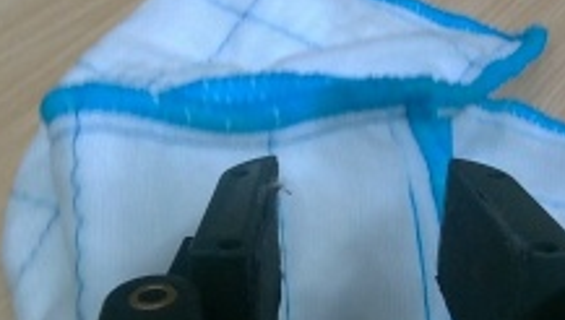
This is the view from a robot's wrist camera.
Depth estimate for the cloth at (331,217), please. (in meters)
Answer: Its depth is about 0.131 m.
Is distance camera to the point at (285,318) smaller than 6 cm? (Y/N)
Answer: N
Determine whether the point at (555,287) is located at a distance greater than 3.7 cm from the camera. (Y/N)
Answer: Y
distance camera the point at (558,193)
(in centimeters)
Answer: Somewhere near 13.8 cm.
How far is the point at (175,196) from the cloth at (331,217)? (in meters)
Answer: ~0.036 m
